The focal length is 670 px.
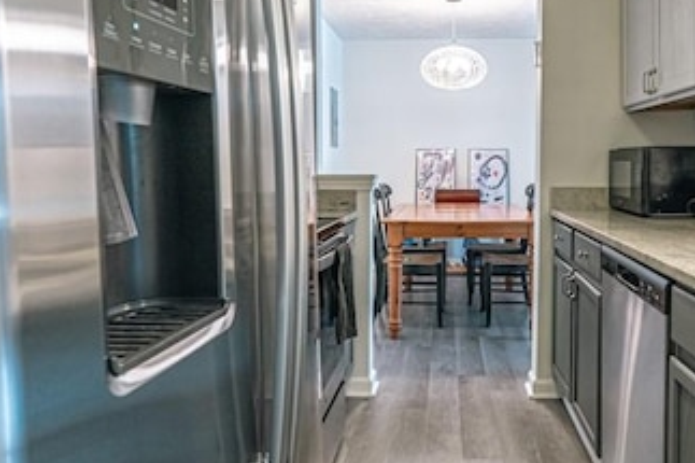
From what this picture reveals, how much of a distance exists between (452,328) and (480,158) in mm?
2872

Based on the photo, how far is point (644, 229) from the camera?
87.4 inches

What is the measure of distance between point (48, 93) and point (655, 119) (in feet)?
10.3

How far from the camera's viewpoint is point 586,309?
2.41 metres

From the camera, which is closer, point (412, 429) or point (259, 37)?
point (259, 37)

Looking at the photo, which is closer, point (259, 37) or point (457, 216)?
point (259, 37)

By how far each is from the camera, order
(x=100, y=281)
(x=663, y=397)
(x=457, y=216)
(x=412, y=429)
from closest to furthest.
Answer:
(x=100, y=281) < (x=663, y=397) < (x=412, y=429) < (x=457, y=216)

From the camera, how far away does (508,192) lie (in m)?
7.04

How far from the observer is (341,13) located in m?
5.84

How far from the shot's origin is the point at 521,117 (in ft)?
22.8

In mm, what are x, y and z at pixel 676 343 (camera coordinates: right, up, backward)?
(749, -254, -1454)

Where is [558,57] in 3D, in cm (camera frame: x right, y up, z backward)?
(102, 84, -309)

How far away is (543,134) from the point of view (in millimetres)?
3140

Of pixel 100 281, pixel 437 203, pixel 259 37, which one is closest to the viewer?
pixel 100 281

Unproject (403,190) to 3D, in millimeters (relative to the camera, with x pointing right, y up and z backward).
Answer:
(629, 450, -7196)

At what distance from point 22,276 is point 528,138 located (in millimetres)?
6944

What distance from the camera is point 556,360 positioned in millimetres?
3093

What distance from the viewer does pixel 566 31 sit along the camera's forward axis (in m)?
3.07

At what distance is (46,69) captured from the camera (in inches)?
18.3

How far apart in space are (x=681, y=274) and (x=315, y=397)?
82 cm

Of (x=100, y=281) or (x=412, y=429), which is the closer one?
(x=100, y=281)

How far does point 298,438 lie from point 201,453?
41 centimetres

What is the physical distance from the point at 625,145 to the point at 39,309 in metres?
3.08
